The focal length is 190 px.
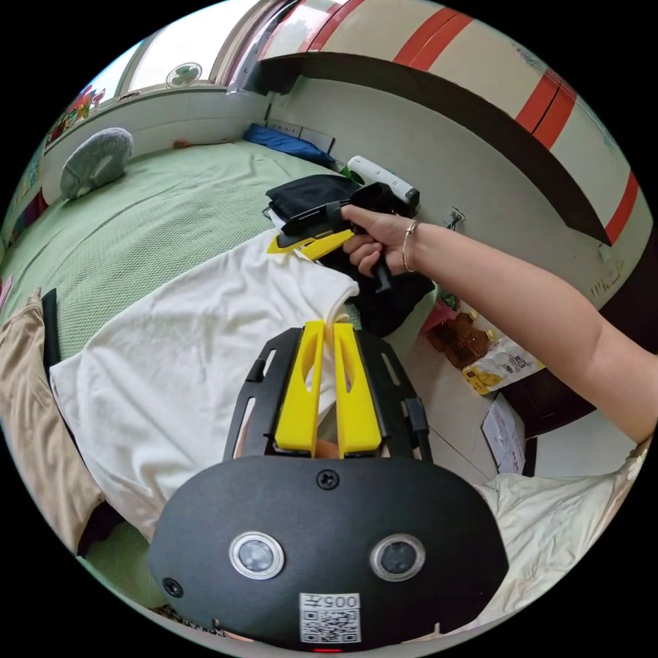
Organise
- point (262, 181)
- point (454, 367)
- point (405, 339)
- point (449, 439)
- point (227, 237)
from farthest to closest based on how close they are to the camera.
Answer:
point (454, 367) → point (449, 439) → point (262, 181) → point (405, 339) → point (227, 237)

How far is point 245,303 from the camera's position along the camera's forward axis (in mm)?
281

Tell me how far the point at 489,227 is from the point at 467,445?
55.37 inches

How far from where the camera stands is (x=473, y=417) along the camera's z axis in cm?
112.7

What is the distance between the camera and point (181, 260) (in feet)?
0.95

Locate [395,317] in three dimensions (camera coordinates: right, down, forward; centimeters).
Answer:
(12.1, -3.1, 35.1)

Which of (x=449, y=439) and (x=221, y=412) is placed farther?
(x=449, y=439)

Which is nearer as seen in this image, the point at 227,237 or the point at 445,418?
the point at 227,237

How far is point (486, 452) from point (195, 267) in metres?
1.94

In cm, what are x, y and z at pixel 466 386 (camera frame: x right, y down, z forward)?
(103.5, 40.8, 123.9)

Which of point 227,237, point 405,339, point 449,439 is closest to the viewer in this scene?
point 227,237

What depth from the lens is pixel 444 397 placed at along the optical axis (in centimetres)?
110.3

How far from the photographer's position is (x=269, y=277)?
1.003 feet

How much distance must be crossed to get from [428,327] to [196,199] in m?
1.32

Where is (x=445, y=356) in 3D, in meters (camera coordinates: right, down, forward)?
(0.842, 0.175, 1.284)

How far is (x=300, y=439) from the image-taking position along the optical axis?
2.47 inches

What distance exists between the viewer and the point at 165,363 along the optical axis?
205 millimetres

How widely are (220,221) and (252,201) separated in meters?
0.14

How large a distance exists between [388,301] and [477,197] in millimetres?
1079

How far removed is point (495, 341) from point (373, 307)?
1.30m

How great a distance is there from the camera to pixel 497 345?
3.397 feet

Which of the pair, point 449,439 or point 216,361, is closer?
point 216,361

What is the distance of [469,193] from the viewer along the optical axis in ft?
2.46
